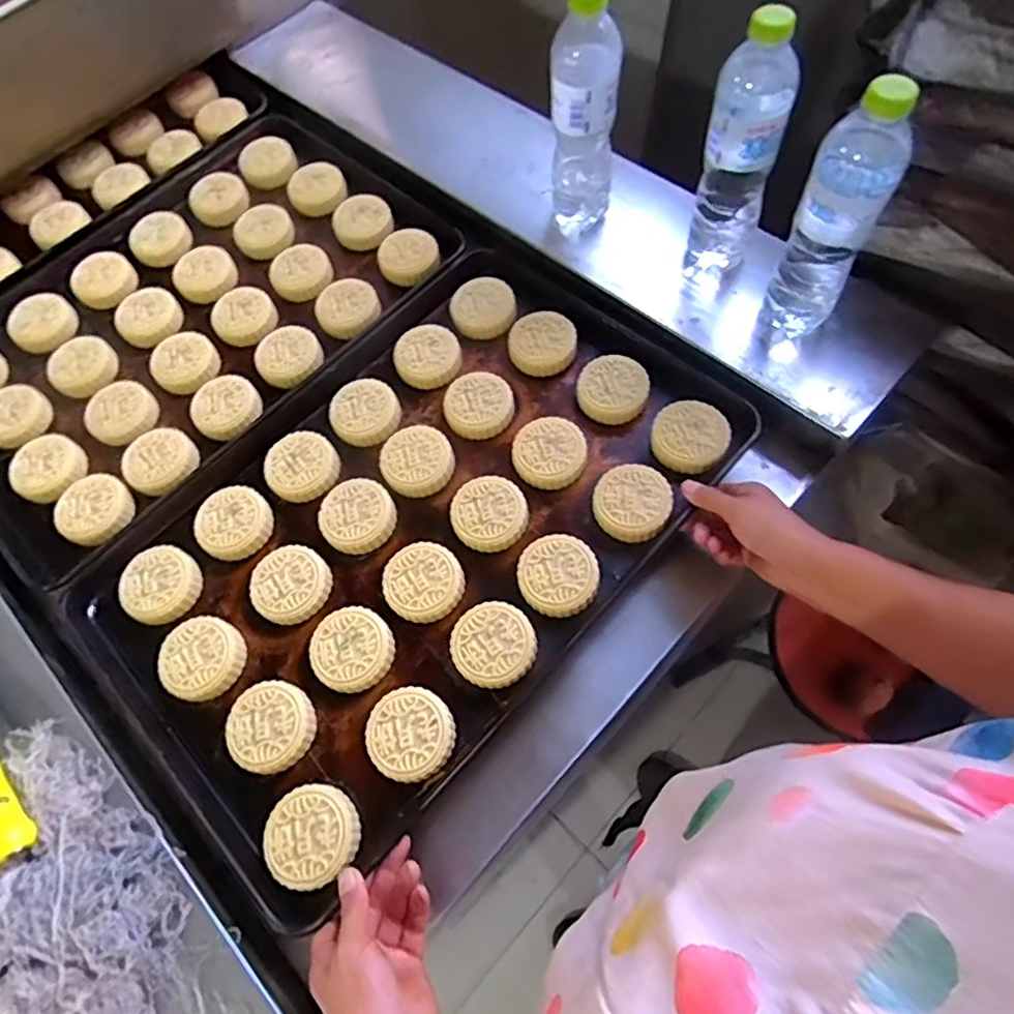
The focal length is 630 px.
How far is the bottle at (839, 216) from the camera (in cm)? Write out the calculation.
Edge pixels: (908, 76), (769, 354)
True span ≈ 26.5 cm
Span in the image = √((908 - 769)² + (354 - 76)²) = 311 px
Depth = focal length · true span / span in the image = 630 · 26.5 / 311 = 53.7 cm
